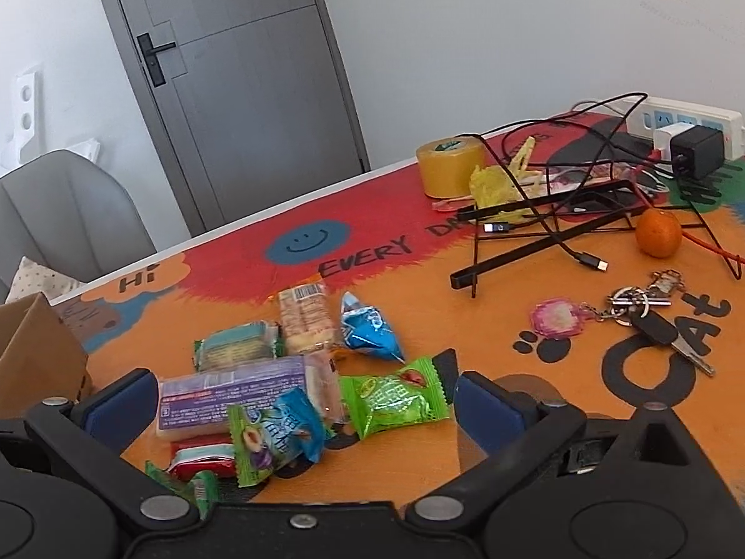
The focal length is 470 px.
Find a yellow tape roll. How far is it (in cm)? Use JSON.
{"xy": [450, 167], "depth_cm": 47.6}
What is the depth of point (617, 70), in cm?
58.4
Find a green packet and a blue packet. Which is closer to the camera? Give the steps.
Green packet: pixel (392, 399), depth ≈ 25.1 cm
Blue packet: pixel (367, 329), depth ≈ 30.7 cm
Comparison: 25.1 < 30.7
Answer: green packet
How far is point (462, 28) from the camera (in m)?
0.968
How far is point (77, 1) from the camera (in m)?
1.518
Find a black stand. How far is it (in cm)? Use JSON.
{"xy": [540, 237], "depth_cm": 38.1}
